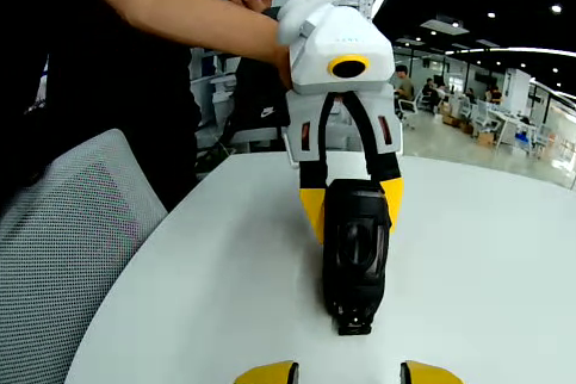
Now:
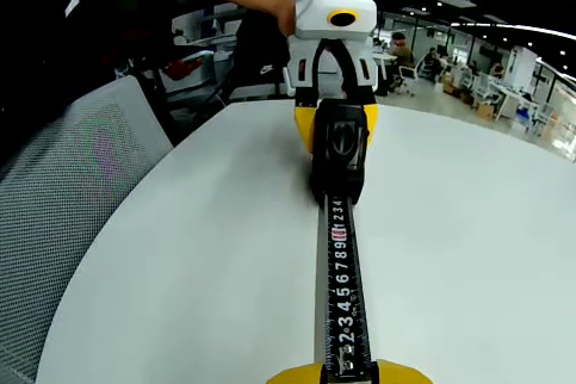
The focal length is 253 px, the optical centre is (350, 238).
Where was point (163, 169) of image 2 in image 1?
[161, 238]
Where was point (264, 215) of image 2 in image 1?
[277, 320]
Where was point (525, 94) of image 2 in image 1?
[522, 118]
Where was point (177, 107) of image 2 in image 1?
[177, 150]
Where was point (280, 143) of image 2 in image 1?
[286, 214]
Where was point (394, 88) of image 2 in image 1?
hidden
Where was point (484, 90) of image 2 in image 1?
[483, 117]
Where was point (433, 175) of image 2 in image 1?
[459, 247]
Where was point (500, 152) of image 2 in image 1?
[518, 198]
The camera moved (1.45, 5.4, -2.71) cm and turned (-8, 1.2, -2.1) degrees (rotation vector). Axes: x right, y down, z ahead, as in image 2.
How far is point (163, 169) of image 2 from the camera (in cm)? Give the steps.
Same point in image 1: (161, 238)
Lens distortion: too large to triangulate
Depth by eye ≈ 26.0 cm
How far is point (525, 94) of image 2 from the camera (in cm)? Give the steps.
Same point in image 1: (522, 118)
Lens distortion: too large to triangulate
Depth by eye ≈ 324.3 cm
